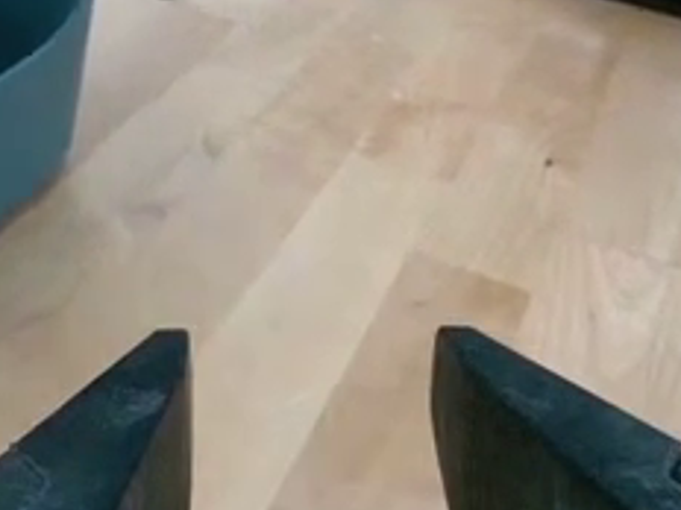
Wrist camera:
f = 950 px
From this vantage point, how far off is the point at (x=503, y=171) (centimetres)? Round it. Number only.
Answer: 44
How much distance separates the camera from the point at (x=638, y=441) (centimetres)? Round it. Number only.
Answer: 8
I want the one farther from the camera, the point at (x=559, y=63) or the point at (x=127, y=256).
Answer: point at (x=559, y=63)
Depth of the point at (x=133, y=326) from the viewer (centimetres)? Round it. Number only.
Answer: 34
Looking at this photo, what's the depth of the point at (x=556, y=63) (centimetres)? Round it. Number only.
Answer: 52
